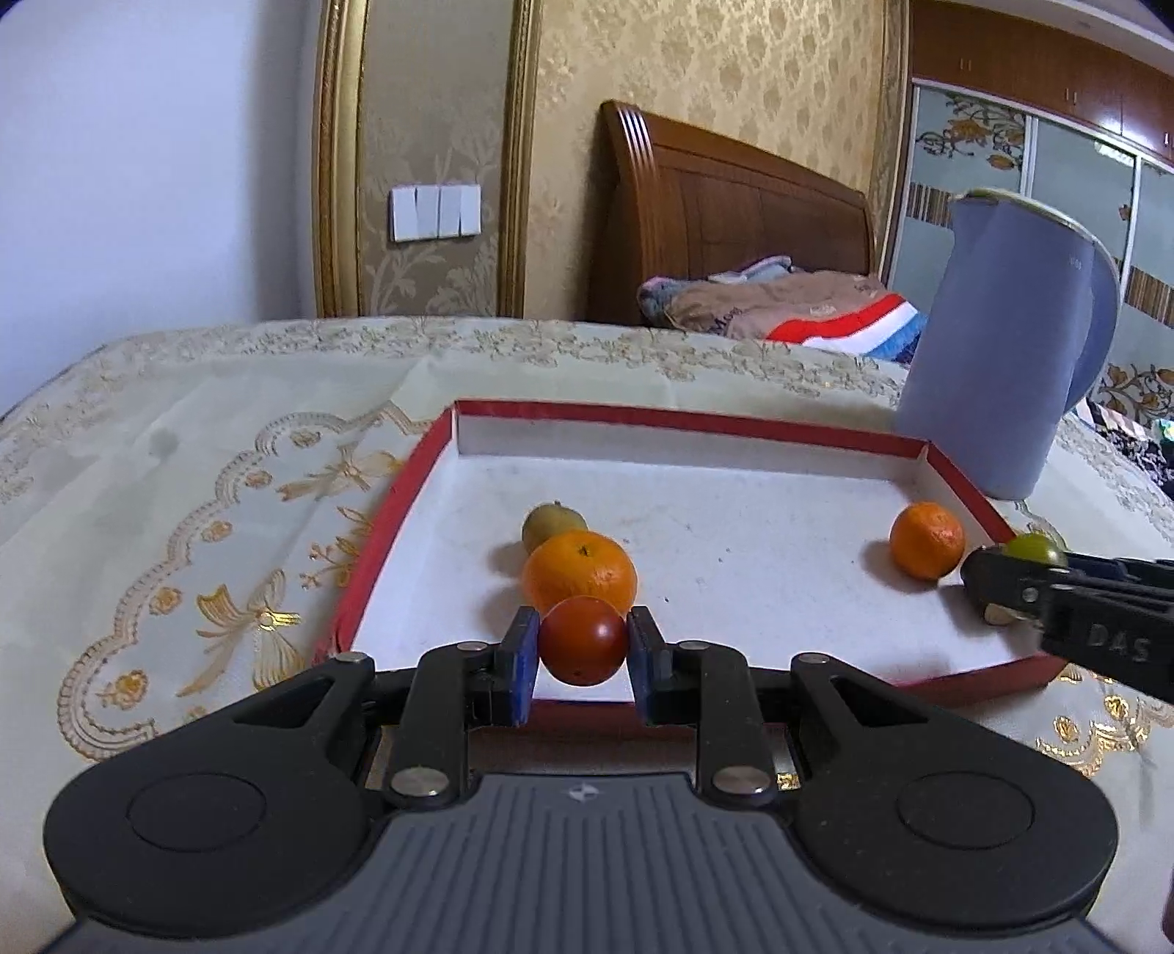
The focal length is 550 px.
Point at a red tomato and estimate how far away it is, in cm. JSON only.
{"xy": [584, 641], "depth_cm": 13.2}
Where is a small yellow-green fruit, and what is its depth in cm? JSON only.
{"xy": [552, 523], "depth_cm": 23.8}
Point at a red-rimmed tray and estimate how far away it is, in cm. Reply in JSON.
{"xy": [661, 420], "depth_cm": 32.5}
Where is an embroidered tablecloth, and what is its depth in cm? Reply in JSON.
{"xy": [184, 470], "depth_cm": 29.1}
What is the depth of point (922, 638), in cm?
22.3
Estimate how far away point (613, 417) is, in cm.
32.3
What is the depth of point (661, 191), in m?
1.132
